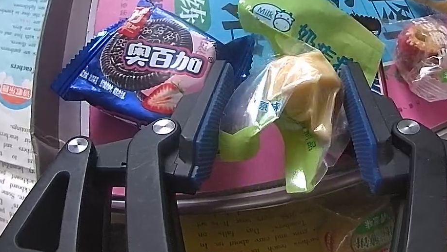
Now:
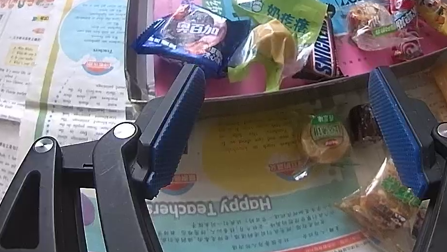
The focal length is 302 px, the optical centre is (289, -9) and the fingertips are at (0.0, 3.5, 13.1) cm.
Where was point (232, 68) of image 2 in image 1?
[227, 134]
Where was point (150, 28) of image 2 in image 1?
[84, 51]
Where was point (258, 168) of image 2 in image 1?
out of view
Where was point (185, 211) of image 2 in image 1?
out of view
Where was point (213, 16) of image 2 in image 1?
[191, 34]
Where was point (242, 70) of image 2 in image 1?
[249, 140]
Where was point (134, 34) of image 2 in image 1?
[57, 62]
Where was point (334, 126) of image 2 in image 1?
[385, 228]
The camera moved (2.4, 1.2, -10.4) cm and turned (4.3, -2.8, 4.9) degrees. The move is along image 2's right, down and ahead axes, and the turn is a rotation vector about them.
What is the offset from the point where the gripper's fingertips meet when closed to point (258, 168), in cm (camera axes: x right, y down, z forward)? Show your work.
Match in image 1: out of view, so can't triangulate
Depth by eye ≈ 18.2 cm
Right of the camera ≈ -2.1 cm
Down from the camera ≈ 12.2 cm
From the fingertips = (right, down, depth) - fingertips = (-2.1, 12.2, 18.2) - (0.0, 3.5, 13.1) = (-2.1, 8.7, 5.1) cm
Between the fingers? no
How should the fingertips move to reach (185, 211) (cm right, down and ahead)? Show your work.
Match in image 1: out of view, so can't triangulate
Depth by eye ≈ 14.9 cm
Right of the camera ≈ -6.8 cm
Down from the camera ≈ 14.2 cm
From the fingertips = (right, down, depth) - fingertips = (-6.8, 14.2, 14.9) - (0.0, 3.5, 13.1) = (-6.8, 10.7, 1.8) cm
Between the fingers? no
